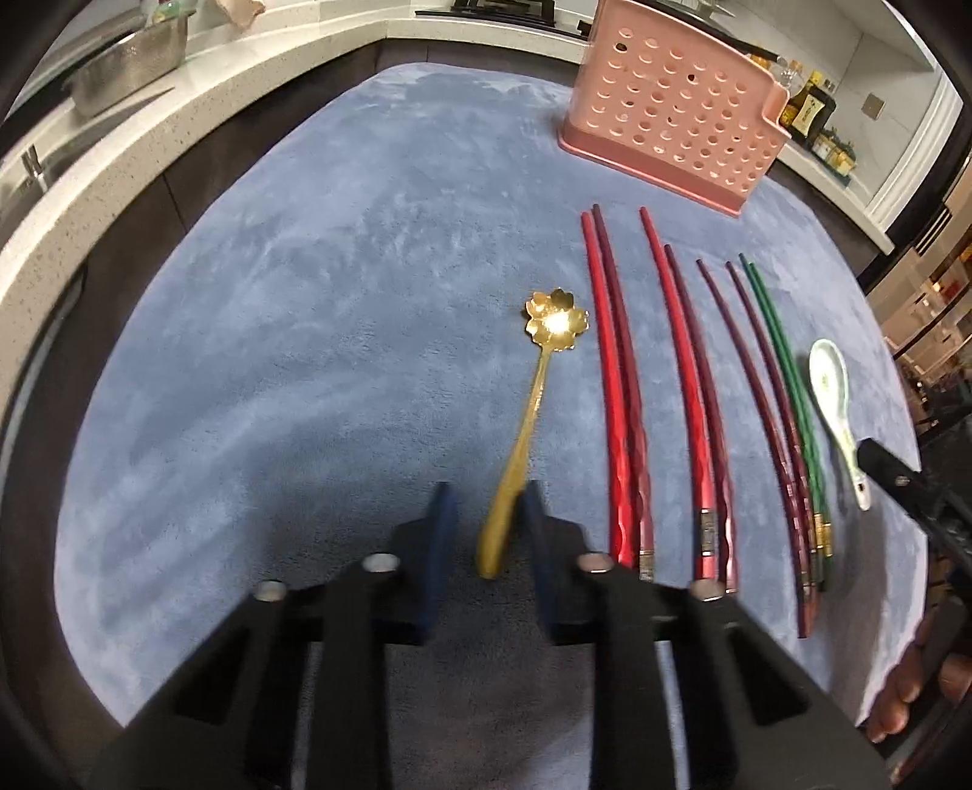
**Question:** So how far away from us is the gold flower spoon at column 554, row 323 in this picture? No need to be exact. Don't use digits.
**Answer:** Sixteen centimetres

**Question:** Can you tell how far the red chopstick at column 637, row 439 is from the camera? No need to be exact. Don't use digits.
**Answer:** Fourteen centimetres

